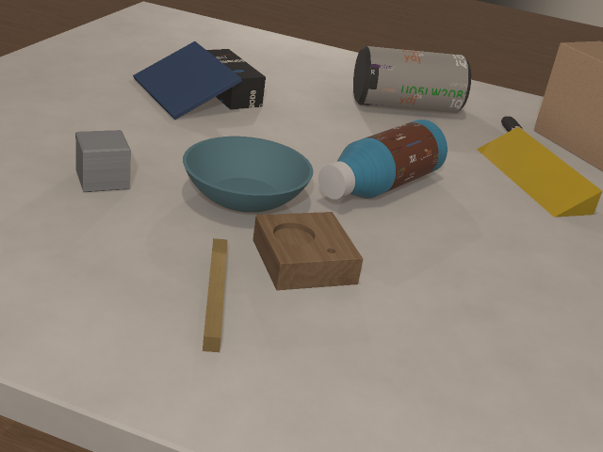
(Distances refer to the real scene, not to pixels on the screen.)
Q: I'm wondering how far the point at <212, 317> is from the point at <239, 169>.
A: Roughly 22 cm.
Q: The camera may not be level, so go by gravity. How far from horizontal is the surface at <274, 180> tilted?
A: Roughly 37°.
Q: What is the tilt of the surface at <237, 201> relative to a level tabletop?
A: Roughly 57°.
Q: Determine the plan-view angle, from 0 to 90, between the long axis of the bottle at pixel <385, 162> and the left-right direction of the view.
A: Roughly 47°.
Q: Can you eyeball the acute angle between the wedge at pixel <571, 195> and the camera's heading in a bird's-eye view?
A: Roughly 23°.
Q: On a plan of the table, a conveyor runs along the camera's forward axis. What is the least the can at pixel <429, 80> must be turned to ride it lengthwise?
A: Roughly 79°.
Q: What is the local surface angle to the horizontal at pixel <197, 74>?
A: Roughly 27°.
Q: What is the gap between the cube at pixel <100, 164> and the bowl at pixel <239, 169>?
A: Roughly 4 cm.
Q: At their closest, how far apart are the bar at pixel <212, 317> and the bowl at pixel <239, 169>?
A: Roughly 4 cm.
